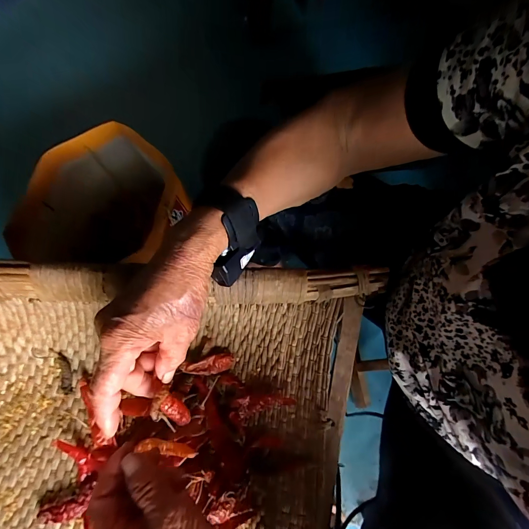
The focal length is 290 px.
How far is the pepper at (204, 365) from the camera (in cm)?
32.4
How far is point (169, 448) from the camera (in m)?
0.290
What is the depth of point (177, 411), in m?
0.243
